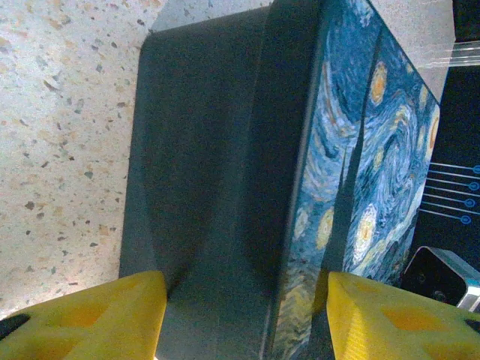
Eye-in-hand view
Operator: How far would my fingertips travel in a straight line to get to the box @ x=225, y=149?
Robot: approximately 4.6cm
